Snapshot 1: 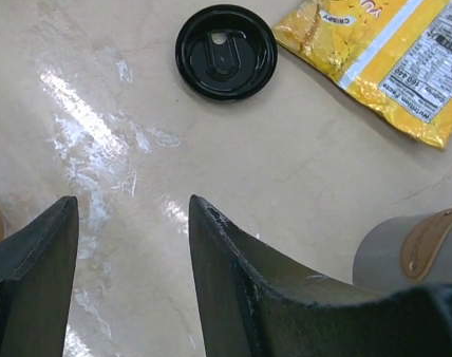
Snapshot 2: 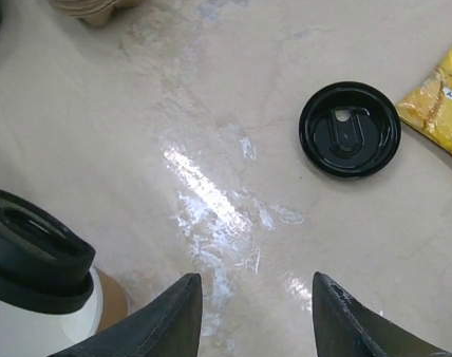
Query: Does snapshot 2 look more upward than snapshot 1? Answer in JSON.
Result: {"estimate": "yes"}
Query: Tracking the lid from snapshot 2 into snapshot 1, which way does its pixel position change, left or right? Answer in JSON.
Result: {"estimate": "left"}
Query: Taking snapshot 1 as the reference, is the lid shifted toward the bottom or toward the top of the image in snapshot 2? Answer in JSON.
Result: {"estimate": "toward the bottom"}
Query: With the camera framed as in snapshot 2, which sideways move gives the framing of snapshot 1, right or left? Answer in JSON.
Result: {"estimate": "right"}
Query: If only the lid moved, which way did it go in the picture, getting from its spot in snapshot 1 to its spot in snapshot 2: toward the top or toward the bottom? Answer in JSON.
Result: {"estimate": "toward the bottom"}
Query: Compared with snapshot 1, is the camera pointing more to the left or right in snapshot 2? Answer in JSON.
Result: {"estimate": "left"}
